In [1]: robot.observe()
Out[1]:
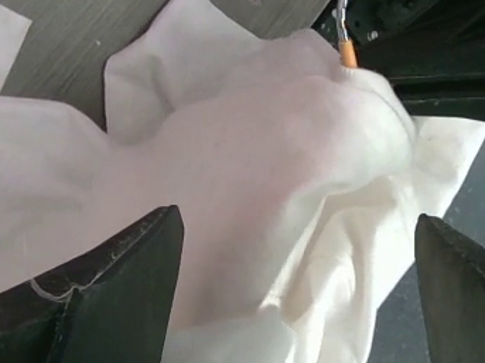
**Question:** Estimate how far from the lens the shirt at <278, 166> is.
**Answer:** Roughly 0.169 metres from the viewpoint.

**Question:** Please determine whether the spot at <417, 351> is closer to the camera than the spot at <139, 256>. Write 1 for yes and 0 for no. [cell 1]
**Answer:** 0

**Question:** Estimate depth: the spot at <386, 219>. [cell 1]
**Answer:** It's about 0.241 metres away.

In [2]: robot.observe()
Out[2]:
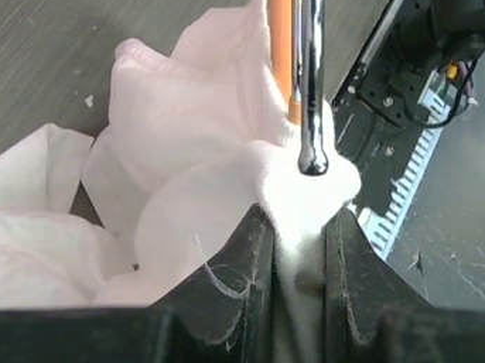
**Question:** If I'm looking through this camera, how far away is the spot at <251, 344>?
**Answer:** The spot at <251, 344> sits about 0.080 metres away.

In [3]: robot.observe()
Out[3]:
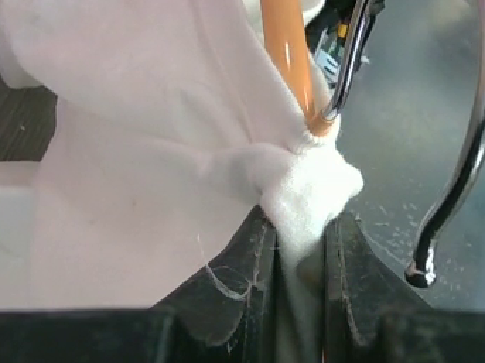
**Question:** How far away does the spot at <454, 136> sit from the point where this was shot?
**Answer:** I'd estimate 0.731 metres.

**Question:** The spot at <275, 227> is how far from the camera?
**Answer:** About 0.122 metres from the camera.

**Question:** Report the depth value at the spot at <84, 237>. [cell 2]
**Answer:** 0.459 metres, roughly.

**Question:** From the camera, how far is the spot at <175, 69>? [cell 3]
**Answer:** About 0.200 metres from the camera.

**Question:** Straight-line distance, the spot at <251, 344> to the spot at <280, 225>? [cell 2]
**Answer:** I'd say 0.048 metres.

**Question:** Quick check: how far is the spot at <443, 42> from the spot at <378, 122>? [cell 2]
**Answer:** About 0.109 metres, straight-line.

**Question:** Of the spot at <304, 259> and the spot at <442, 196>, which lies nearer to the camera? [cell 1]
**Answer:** Looks like the spot at <304, 259>.

